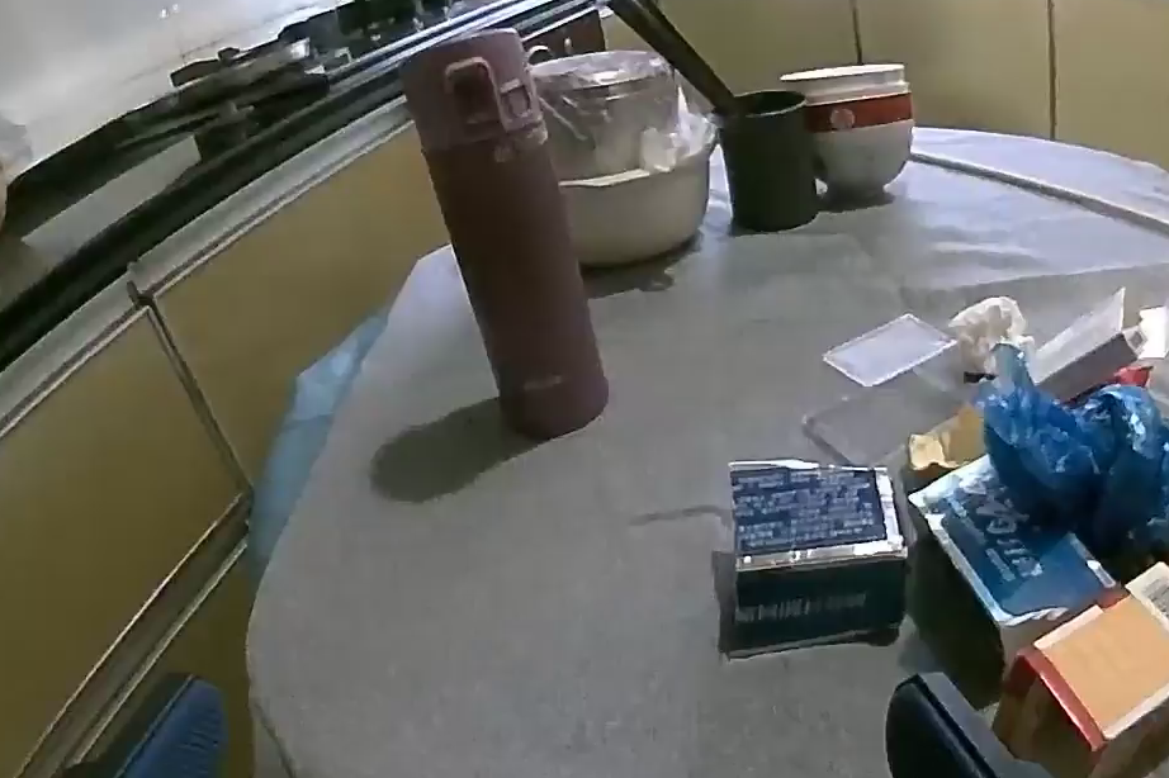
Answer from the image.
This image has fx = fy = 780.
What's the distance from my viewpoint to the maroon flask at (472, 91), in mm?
326 millimeters

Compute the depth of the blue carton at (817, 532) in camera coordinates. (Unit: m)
0.288 meters

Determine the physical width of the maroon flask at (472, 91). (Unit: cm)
5.9 centimeters

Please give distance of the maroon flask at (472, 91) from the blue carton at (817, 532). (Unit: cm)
24.2 centimeters

